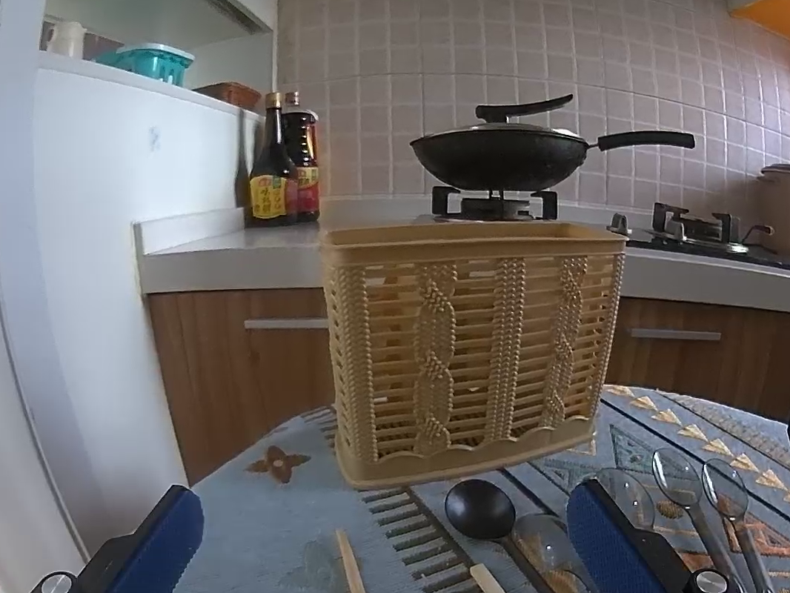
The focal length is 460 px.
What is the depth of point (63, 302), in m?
0.386
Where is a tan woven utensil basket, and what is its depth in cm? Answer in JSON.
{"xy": [472, 353], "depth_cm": 24.5}
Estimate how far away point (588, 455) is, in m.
0.286
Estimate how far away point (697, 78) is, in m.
0.797
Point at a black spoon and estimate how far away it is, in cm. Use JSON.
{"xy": [479, 511], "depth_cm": 22.2}
